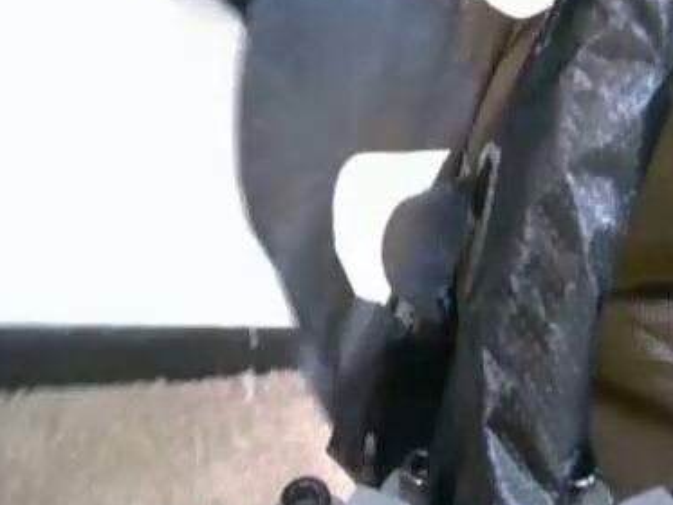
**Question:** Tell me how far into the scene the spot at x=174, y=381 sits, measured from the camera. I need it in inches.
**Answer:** The spot at x=174, y=381 lies at roughly 23.3 inches from the camera.

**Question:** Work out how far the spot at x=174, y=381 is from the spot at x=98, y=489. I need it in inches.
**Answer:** The segment joining the spot at x=174, y=381 and the spot at x=98, y=489 has a length of 4.7 inches.

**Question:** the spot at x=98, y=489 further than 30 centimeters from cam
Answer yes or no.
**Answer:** Yes

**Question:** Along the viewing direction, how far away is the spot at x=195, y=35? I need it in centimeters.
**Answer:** The distance between the lens and the spot at x=195, y=35 is 39.0 centimeters.

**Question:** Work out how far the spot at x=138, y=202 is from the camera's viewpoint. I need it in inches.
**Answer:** The distance from the camera to the spot at x=138, y=202 is 17.5 inches.

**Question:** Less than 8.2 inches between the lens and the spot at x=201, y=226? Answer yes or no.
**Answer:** No

